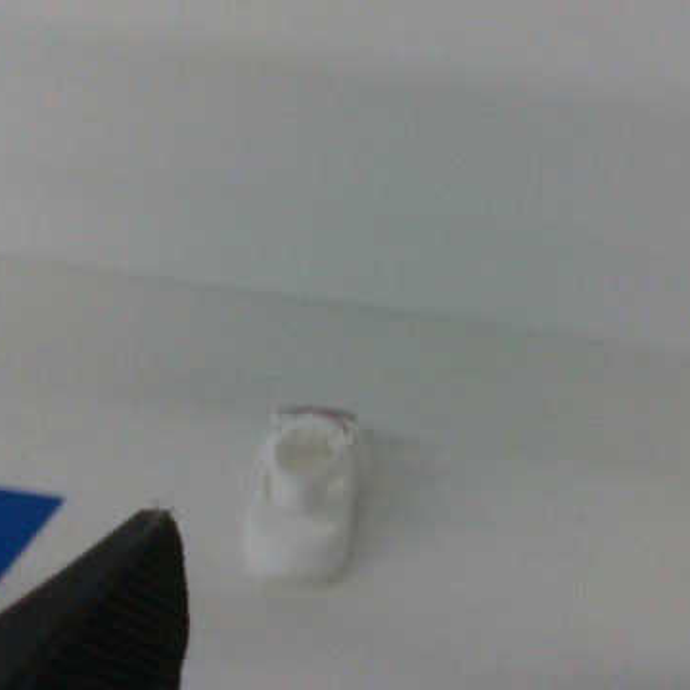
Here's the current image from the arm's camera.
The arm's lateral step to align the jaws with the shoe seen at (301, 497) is 5.0 centimetres left.
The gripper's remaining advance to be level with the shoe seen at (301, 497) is 22.7 centimetres.
